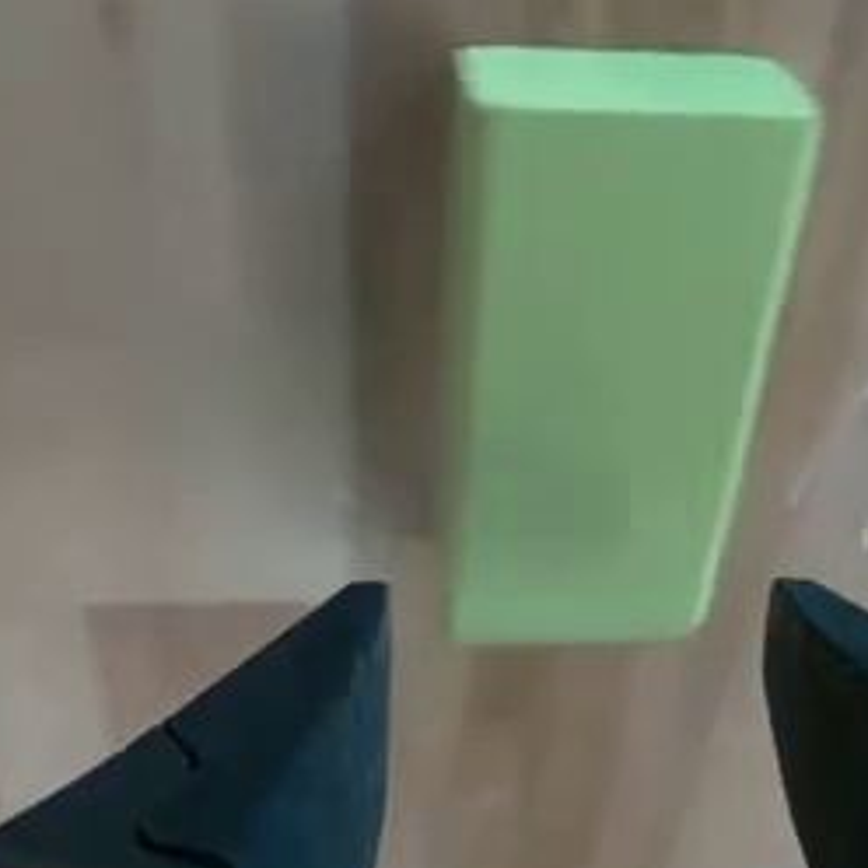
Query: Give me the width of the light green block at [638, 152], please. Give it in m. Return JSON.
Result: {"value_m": 0.031}
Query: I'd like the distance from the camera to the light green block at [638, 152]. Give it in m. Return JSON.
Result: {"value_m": 0.098}
